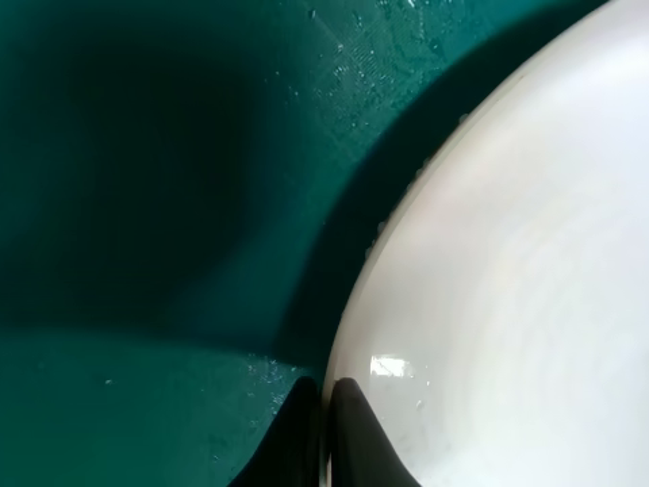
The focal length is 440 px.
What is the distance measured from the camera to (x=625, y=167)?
10.1 cm

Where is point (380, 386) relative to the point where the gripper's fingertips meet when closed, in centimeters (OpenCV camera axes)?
(1.5, 0.1, 1.3)

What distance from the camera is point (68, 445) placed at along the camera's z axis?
106 mm

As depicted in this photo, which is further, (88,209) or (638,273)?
(638,273)

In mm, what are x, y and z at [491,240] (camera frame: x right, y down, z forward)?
(39, -1, 101)

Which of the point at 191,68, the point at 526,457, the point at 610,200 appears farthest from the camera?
the point at 526,457

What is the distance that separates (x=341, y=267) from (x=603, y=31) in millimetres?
75

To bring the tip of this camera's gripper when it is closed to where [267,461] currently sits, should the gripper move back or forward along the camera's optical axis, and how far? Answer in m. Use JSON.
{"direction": "back", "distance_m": 0.035}

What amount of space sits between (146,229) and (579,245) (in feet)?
0.33

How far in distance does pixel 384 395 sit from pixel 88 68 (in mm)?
96

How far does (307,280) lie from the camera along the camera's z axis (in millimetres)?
101

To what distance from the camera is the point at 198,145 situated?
0.289ft

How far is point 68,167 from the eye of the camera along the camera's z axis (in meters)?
0.09

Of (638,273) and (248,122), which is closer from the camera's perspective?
(248,122)

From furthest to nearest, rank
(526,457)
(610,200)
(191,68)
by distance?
(526,457) > (610,200) > (191,68)

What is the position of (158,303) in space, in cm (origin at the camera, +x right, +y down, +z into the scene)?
(-3.7, 1.3, 9.7)

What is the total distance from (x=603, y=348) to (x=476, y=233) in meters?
0.06

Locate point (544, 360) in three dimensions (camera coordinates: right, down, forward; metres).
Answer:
(0.059, 0.031, 0.116)

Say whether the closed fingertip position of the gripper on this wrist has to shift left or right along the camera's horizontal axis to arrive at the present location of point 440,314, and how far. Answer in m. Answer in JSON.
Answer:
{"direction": "right", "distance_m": 0.028}

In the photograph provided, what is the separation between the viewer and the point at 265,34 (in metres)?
0.08

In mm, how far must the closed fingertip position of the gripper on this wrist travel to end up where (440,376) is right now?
34

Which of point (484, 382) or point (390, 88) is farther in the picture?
point (484, 382)

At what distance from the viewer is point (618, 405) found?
4.99 inches

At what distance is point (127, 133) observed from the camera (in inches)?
3.36

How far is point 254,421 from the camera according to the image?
0.11 metres

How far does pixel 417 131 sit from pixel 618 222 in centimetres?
5.7

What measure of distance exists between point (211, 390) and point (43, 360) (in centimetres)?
3.8
